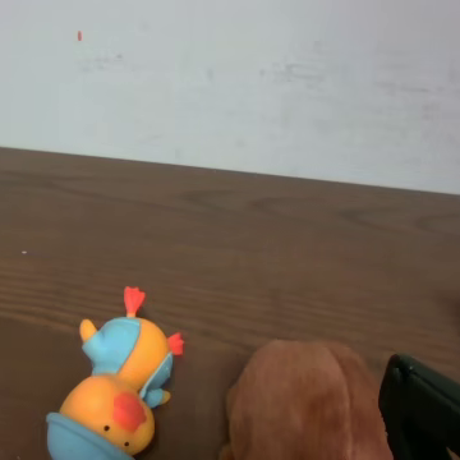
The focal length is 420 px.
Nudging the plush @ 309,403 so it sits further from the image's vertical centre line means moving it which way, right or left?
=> Right.
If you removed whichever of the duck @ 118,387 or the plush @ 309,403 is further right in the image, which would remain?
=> The duck.
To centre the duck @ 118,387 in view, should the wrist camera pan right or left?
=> Left.
